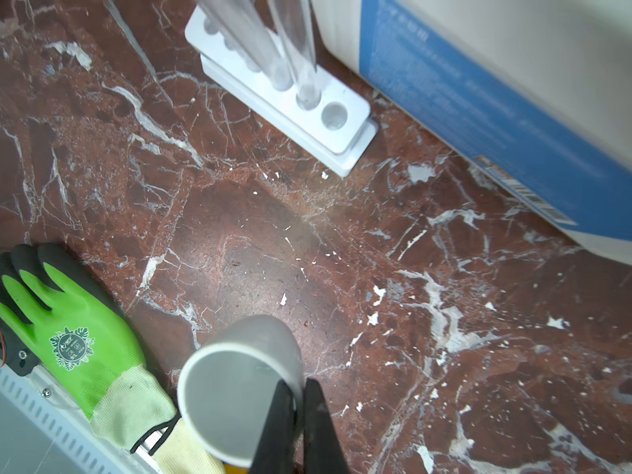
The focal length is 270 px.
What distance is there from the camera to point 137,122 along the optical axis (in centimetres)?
24.6

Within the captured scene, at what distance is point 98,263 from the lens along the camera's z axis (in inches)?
10.47

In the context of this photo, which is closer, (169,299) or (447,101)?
(447,101)

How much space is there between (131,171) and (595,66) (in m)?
0.312

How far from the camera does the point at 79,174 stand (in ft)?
0.844

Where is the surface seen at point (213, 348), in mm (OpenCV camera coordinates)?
(-34, 35, 86)

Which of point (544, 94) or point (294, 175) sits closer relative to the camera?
point (544, 94)

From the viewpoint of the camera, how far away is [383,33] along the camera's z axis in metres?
0.136

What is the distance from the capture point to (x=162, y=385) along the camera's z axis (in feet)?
0.900

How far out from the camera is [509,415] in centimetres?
24.4

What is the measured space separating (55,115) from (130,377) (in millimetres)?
264

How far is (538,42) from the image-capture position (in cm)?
8.4

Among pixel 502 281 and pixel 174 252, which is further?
pixel 174 252

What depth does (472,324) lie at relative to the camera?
0.781 feet

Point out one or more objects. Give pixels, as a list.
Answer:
- small white dish [237,377]

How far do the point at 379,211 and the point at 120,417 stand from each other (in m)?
0.328

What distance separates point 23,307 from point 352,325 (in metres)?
0.333

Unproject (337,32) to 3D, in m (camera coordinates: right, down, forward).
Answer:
(0.013, -0.122, 0.173)
